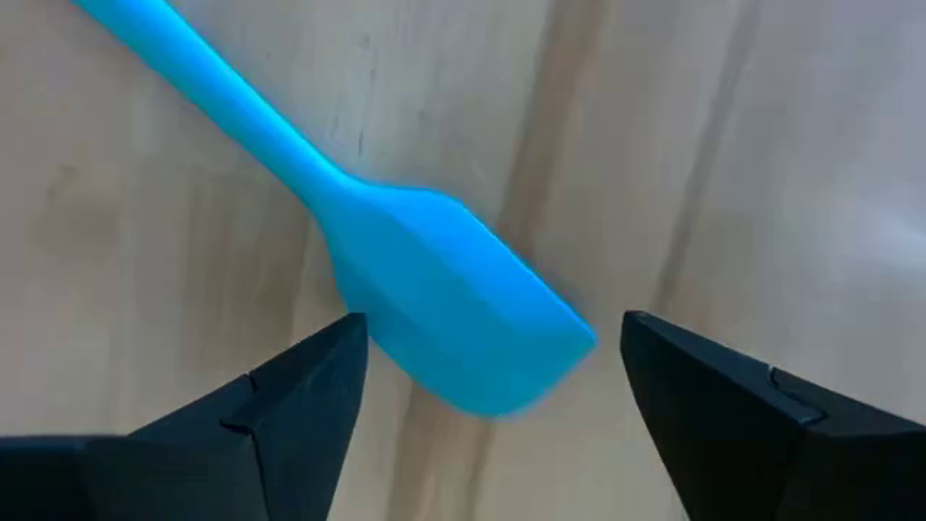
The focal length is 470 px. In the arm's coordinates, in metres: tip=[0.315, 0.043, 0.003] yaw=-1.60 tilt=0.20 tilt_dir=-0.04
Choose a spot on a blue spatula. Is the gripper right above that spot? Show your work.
Blue spatula: at (421, 275)
Spot straight below the gripper: (505, 332)
Gap right in the picture ≈ -0.020 m
Gap up in the picture ≈ 0.013 m
Picture right, in the arm's axes = (cos(yaw), sin(yaw)) = (cos(-1.60), sin(-1.60)) = (-0.029, -1.000)
Picture up, in the arm's axes = (-sin(yaw), cos(yaw)) = (1.000, -0.029)
Move = gap right × picture right + gap up × picture up = -0.020 × (-0.029, -1.000) + 0.013 × (1.000, -0.029) = (0.014, 0.020) m
New position = tip + move = (0.315, 0.043) + (0.014, 0.020) = (0.329, 0.063) m
Distance to move = √(0.014² + 0.020²) = 0.024 m
Lined up (within 0.02 m)? 0.024 ≥ 0.02, so no
